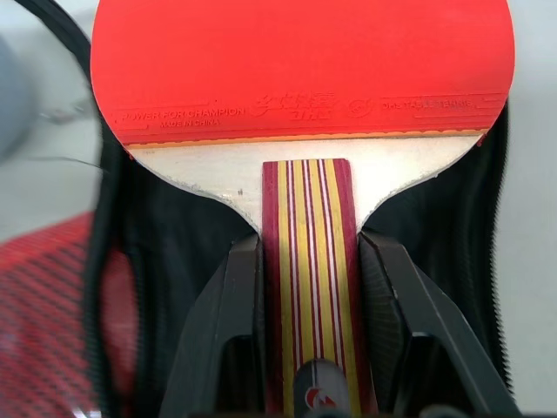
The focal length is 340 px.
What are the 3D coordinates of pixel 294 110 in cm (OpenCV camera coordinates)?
(0.6, -3.0, 10.3)

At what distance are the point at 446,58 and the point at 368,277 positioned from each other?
0.231 feet

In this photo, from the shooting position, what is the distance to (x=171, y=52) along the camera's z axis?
0.338 ft

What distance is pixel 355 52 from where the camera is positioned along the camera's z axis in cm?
10.1

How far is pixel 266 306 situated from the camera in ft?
0.258

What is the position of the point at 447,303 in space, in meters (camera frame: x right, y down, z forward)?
(0.032, 0.018, 0.064)

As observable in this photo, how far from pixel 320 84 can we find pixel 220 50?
1.25 inches

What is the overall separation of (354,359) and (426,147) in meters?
0.065

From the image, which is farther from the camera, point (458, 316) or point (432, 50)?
point (432, 50)

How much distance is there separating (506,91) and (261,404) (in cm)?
11.0

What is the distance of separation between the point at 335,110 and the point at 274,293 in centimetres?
5.7

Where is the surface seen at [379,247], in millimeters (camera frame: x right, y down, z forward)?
(23, 8, 74)

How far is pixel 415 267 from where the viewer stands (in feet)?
0.228

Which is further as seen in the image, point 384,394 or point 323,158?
point 323,158

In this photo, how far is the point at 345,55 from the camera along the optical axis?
10.1 cm

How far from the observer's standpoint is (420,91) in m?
0.103

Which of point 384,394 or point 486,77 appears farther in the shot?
point 486,77

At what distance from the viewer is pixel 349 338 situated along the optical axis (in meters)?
0.077

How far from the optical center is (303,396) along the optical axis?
6.9 centimetres

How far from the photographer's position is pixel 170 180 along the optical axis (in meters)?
0.101

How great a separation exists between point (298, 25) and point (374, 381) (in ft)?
0.315
